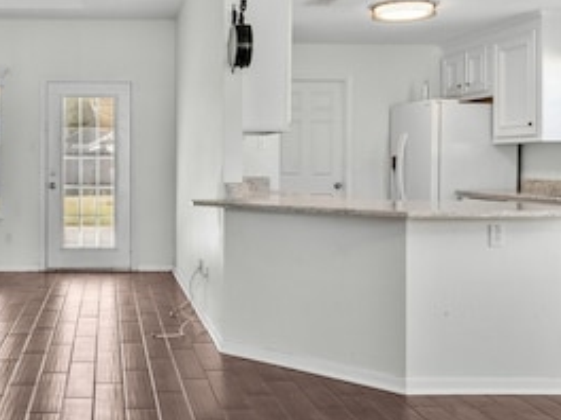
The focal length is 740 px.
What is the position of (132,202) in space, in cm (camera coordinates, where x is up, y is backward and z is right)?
(7, -735, -150)

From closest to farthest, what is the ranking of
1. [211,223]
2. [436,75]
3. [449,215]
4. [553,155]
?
[449,215] → [211,223] → [553,155] → [436,75]

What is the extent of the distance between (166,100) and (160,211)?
3.71 feet

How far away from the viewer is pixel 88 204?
726 centimetres

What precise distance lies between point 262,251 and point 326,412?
1119 mm

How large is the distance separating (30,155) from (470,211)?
4.74 m

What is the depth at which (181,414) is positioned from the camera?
10.6ft

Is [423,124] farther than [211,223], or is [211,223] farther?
[423,124]

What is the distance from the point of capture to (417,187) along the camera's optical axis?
7.51 metres

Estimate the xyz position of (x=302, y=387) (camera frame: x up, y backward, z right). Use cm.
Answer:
(-86, -378, 9)

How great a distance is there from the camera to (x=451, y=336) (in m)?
3.89

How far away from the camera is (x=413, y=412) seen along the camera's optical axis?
3.53 metres

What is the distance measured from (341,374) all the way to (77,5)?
14.9 ft

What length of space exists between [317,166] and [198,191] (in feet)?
8.76

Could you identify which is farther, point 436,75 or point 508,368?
point 436,75

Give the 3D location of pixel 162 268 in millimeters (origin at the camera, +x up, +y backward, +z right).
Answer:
(-593, -7475, -1208)

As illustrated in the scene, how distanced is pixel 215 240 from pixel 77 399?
177 centimetres

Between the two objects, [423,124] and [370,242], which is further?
[423,124]

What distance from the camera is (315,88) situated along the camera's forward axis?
808cm

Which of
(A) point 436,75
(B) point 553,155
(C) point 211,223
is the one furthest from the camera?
(A) point 436,75

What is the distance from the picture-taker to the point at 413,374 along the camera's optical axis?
12.6ft

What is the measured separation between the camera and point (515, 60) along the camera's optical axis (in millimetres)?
6864

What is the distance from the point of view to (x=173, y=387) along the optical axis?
362 centimetres
